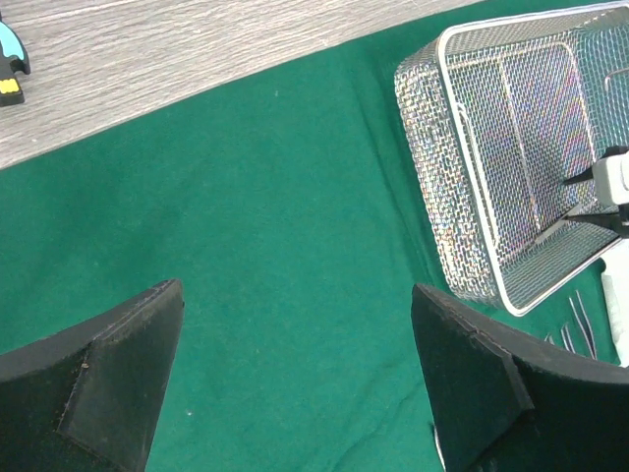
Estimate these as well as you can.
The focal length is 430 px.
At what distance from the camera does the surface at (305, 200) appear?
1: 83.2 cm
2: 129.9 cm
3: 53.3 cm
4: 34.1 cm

4

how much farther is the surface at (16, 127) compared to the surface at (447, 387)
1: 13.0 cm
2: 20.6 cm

1

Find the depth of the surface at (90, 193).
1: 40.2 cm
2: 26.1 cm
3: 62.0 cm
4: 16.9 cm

2

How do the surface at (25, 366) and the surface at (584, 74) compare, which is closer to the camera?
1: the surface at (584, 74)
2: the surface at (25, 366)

2

